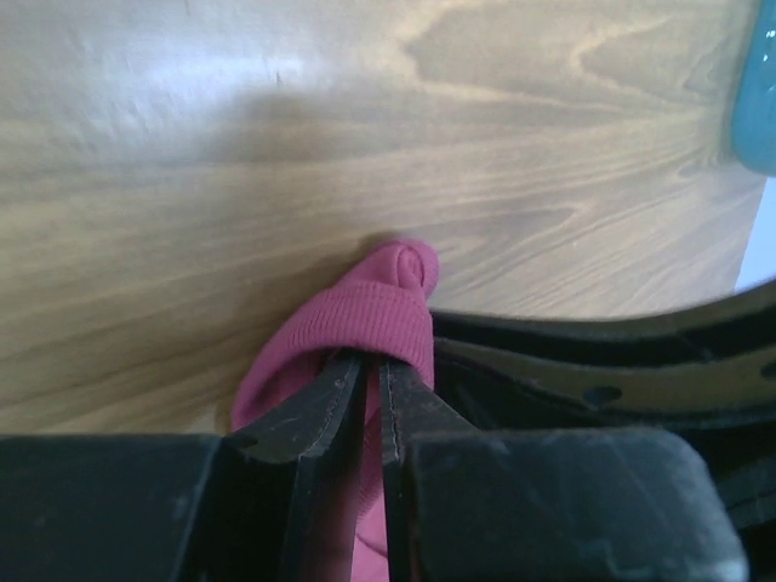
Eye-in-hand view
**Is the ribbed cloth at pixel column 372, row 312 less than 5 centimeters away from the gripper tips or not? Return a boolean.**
True

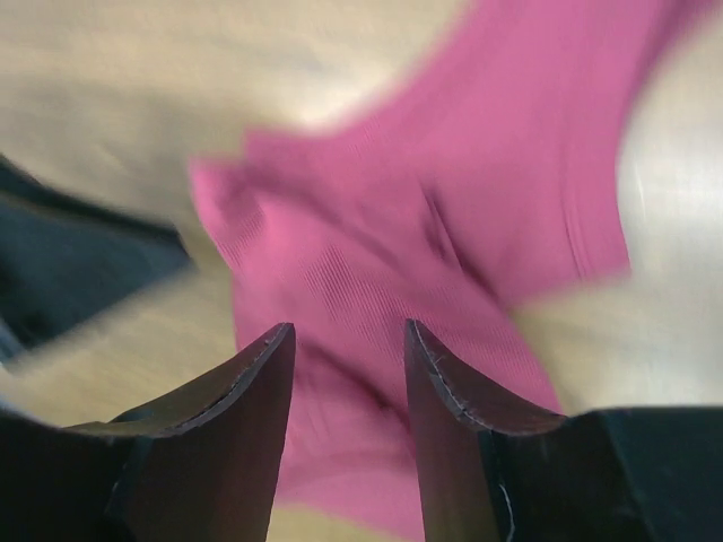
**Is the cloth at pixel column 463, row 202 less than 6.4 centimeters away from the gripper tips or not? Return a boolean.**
False

